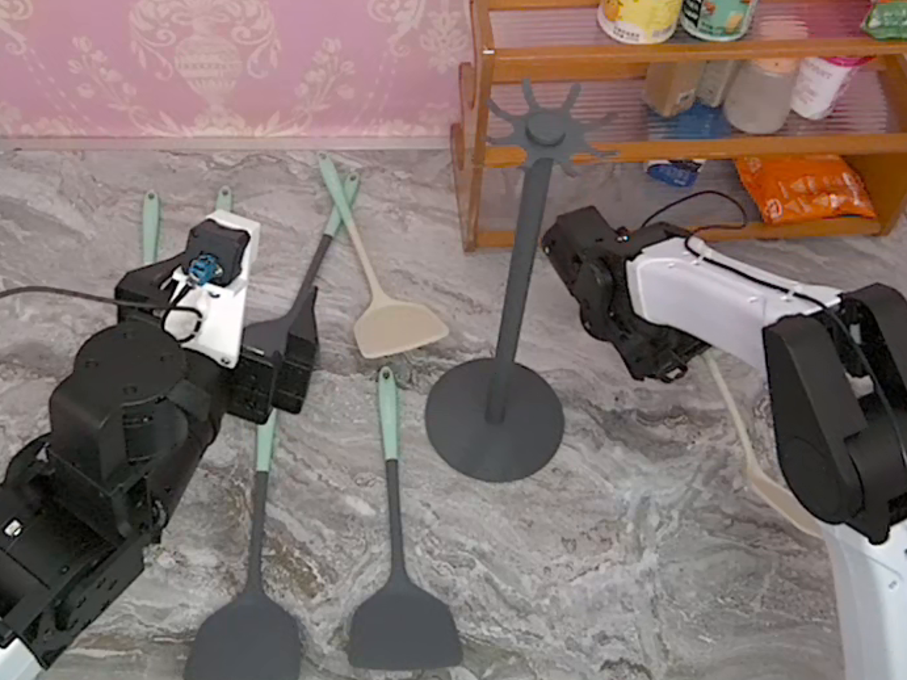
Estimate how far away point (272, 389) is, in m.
0.621
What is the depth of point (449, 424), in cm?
98.3
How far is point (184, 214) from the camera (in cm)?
116.3
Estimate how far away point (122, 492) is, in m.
0.512
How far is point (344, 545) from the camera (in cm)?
90.7
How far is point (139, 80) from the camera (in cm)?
118.8
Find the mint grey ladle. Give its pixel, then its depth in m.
(251, 639), 0.855 m
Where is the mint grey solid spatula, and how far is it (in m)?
(408, 625), 0.835 m
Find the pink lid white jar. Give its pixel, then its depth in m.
(760, 93), 1.007 m
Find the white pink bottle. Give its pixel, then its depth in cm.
(822, 78), 98.5 cm
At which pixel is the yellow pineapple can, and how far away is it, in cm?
(641, 3), 87.4 cm
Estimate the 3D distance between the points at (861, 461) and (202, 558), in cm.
57.8
